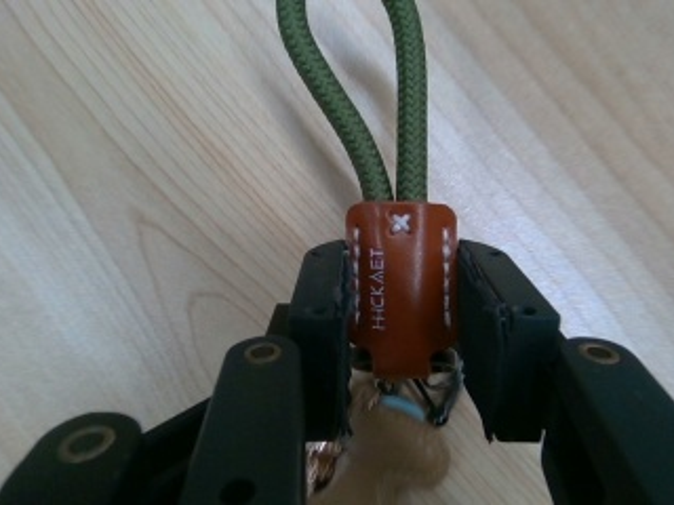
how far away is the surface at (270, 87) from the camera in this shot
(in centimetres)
14.1
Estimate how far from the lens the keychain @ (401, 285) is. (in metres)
0.094
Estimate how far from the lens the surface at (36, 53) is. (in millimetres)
147
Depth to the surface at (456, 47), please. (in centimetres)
13.7
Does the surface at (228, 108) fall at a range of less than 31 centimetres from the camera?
yep
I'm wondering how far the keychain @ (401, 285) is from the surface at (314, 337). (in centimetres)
2.5
